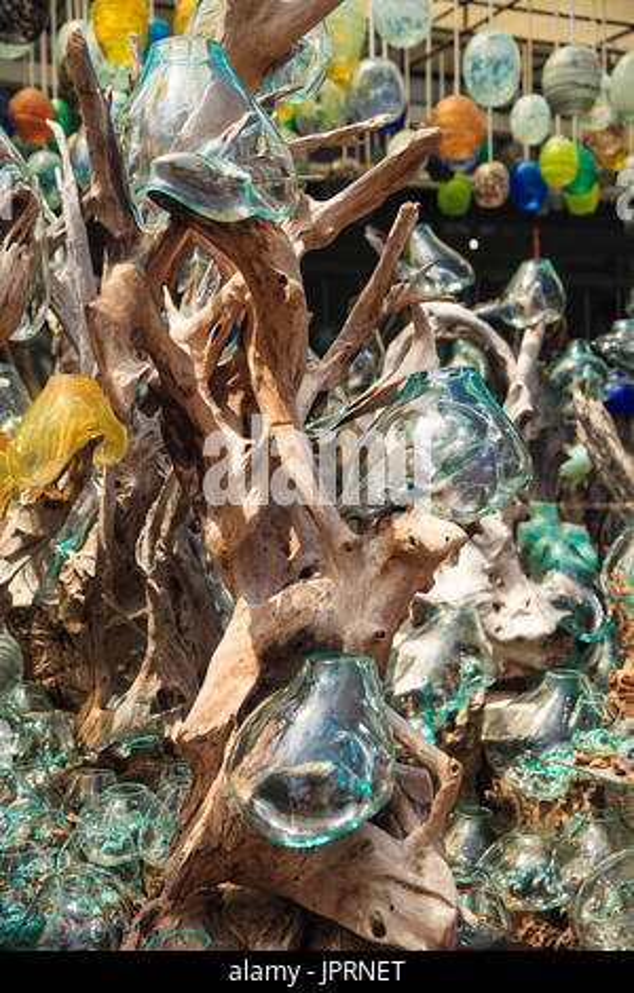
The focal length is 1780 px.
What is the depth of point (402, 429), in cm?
201.8
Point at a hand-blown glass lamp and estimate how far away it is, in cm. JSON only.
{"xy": [201, 140], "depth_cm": 185.7}
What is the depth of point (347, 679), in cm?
191.4
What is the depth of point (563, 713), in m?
2.627
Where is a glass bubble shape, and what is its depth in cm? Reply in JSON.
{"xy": [315, 755], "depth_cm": 187.6}
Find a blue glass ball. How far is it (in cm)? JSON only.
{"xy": [493, 68], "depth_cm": 399.8}
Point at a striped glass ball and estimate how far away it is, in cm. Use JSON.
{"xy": [571, 81], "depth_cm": 403.1}
